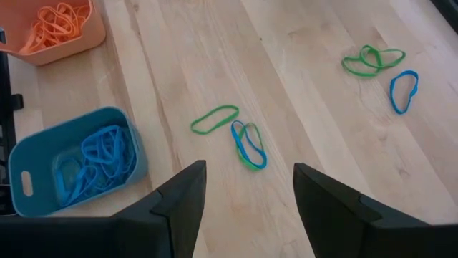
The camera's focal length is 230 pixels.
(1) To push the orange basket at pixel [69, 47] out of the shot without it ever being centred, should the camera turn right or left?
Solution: right
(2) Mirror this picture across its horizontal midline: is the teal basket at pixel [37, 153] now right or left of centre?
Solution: left
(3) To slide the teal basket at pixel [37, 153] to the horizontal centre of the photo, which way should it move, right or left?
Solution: right
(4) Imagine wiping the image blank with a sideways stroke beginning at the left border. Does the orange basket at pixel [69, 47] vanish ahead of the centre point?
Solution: yes
